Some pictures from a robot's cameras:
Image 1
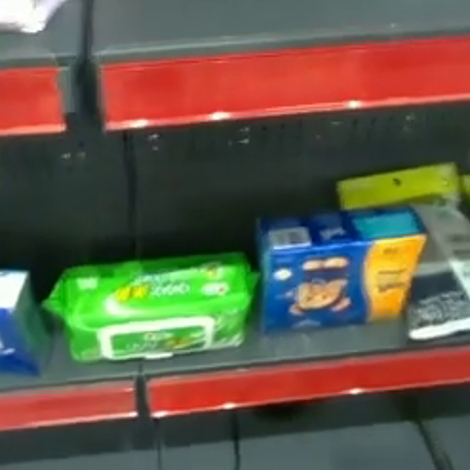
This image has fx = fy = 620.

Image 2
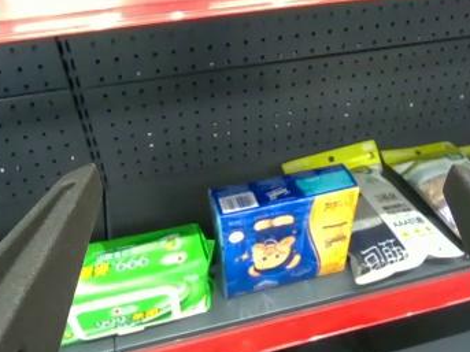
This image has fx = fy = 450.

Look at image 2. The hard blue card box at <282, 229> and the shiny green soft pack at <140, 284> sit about 0.162 m from each other.
